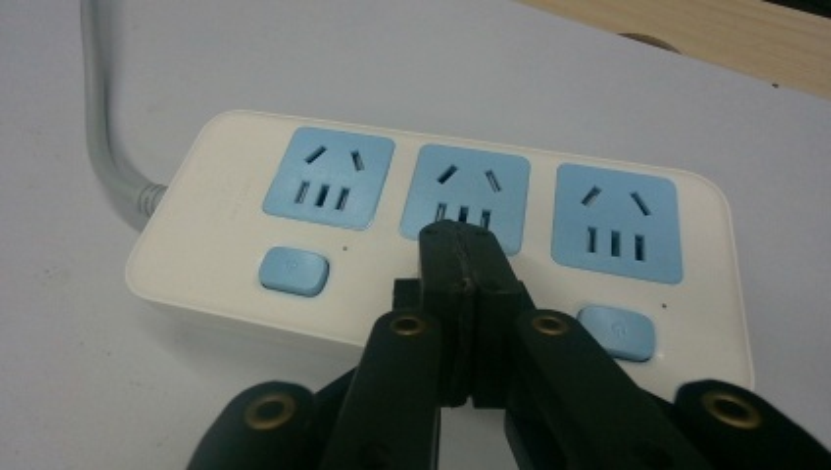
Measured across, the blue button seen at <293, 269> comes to 0.5 inches.
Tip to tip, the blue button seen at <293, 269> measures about 0.7 inches.
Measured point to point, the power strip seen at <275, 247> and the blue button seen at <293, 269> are 0.4 inches apart.
